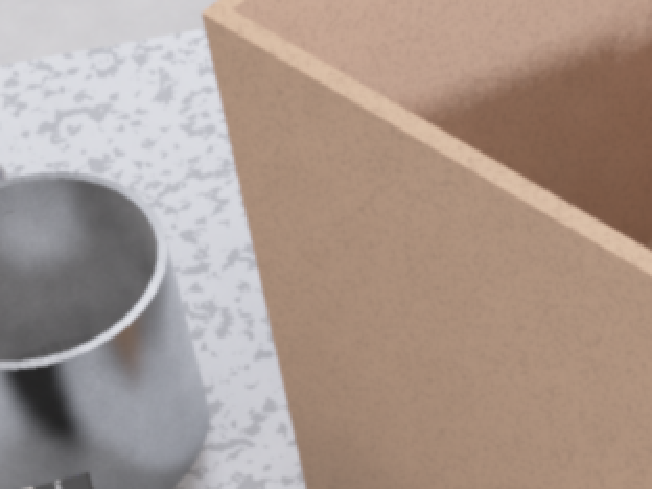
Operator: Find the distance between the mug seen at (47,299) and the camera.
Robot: Approx. 37.8 inches
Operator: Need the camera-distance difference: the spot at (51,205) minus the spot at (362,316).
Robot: Approx. 5.5 inches
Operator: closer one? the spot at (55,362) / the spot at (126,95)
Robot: The spot at (55,362)
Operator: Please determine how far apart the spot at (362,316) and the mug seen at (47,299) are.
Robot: Approx. 7.9 inches
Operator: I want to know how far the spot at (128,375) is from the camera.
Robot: Approx. 34.7 inches
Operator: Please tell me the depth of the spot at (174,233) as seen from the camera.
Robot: Approx. 39.8 inches
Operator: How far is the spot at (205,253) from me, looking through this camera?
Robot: Approx. 39.5 inches
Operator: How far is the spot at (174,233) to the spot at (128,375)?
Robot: Approx. 5.4 inches
